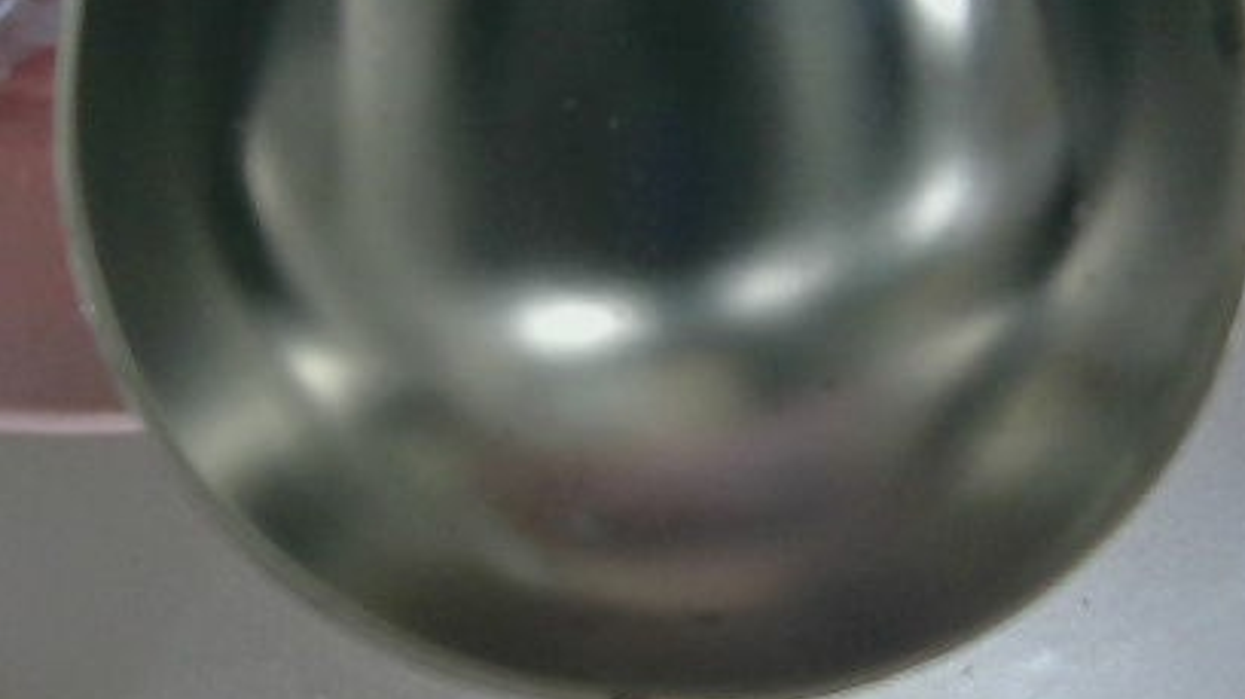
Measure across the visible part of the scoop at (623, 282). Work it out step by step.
Real size ≈ 9.3 cm
Edges: (86, 282), (1243, 282)
Size in pixels = 1243 - 86 = 1157 px
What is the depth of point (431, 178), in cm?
12.7
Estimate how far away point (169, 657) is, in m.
0.358
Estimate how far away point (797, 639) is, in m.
0.116
